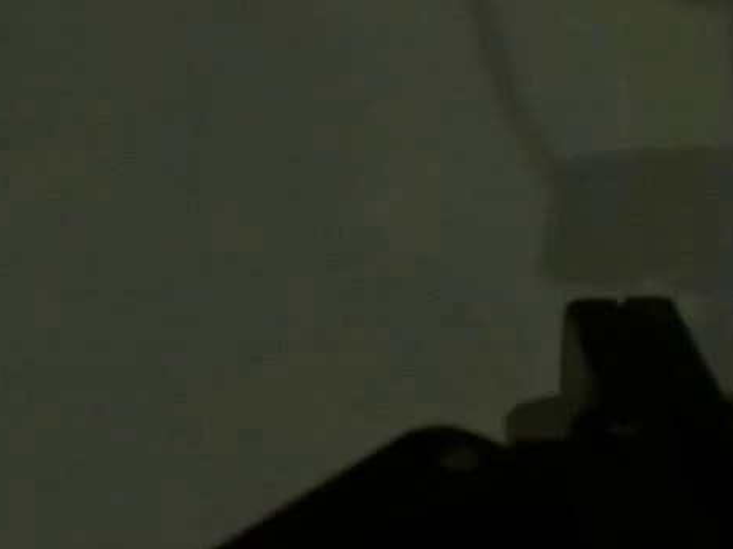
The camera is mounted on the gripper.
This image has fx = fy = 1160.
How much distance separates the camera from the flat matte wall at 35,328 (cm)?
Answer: The depth is 35.7 centimetres.
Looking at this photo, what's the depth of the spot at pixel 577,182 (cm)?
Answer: About 31.2 centimetres.
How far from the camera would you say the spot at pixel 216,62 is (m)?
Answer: Around 0.344 metres.
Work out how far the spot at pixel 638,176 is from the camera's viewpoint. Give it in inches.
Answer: Maybe 12.1 inches.
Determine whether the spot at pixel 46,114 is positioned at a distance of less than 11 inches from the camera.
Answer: No.
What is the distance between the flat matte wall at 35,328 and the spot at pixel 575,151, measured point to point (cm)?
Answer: It comes to 17.0 centimetres.
